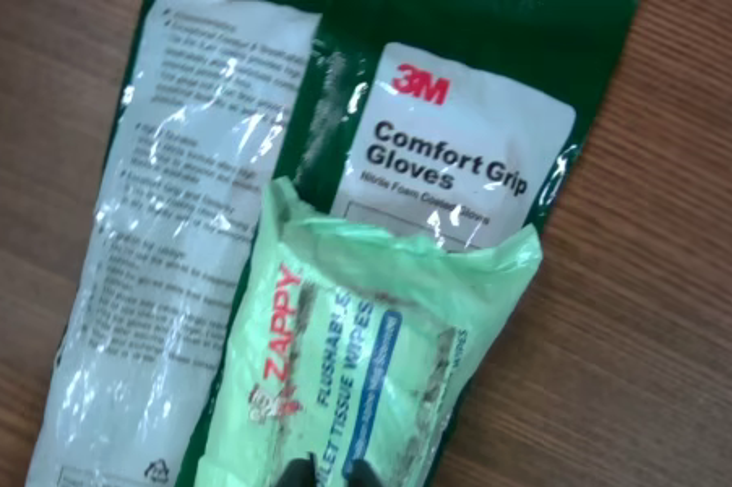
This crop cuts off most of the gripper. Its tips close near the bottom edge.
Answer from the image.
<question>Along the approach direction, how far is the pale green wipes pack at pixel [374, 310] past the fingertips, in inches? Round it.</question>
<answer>about 2 in</answer>
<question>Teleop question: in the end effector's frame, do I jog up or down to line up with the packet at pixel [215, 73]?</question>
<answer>up</answer>
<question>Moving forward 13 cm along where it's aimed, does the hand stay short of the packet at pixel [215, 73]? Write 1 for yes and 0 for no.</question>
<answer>0</answer>
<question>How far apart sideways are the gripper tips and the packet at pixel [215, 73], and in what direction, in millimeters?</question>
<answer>35 mm to the left</answer>
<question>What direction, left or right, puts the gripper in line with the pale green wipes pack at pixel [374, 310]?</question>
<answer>right</answer>
